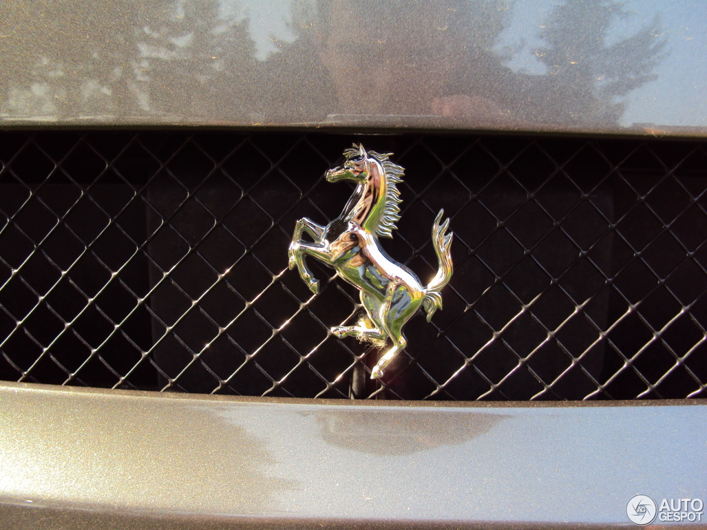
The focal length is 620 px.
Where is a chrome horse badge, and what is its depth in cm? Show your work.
Location: (368, 254)
Edge pixels: (346, 150), (395, 354)
Apparent size = sqrt((395 - 346)**2 + (354 - 150)**2) = 210 px
Real size ~ 10.2 cm
Depth = focal length * real size / apparent size = 620 * 10.2 / 210 = 30.1 cm
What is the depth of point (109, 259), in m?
0.373
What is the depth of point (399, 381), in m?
0.351
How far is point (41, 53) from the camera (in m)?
0.287
